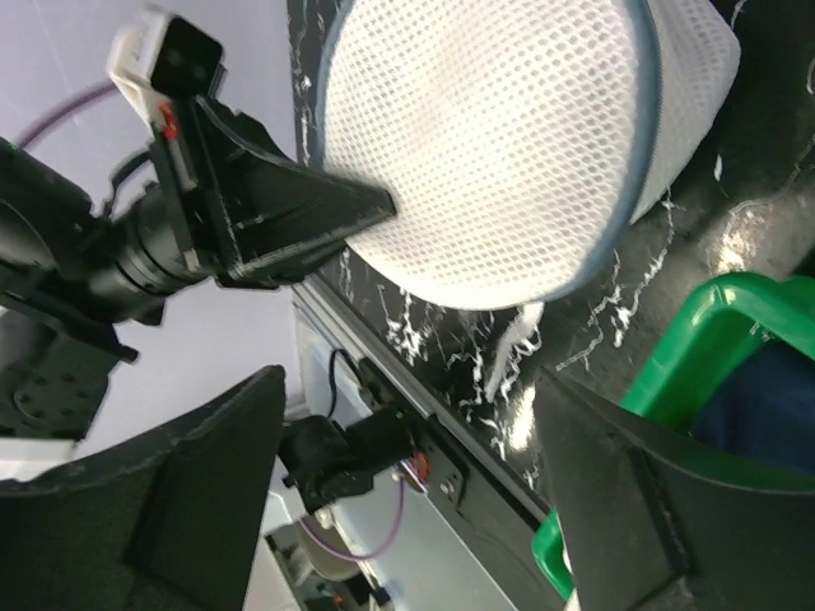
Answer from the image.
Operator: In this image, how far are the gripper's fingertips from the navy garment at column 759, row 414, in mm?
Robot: Roughly 146 mm
